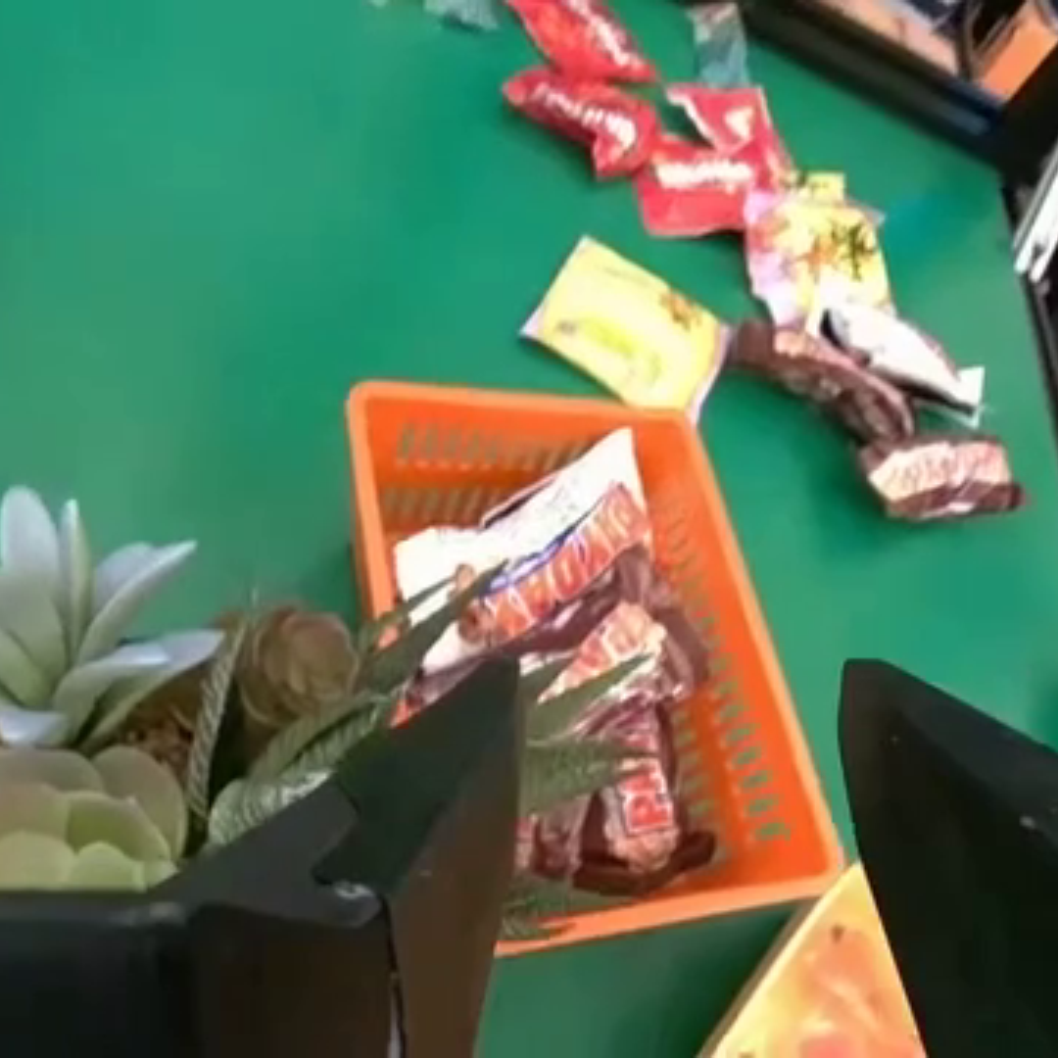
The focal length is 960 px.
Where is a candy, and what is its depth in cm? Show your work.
Location: (592, 113)
Edge pixels: (537, 69), (646, 158)
Size in the image = sqrt((646 - 537)**2 + (158 - 69)**2) = 141 px
Actual size ~ 7.2 cm
Distance = focal length * actual size / size in the image = 960 * 7.2 / 141 = 49.0 cm
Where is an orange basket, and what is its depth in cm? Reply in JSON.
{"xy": [448, 445], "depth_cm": 28.5}
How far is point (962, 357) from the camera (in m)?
0.508
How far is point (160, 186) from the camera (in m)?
0.354
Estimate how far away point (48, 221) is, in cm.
32.7
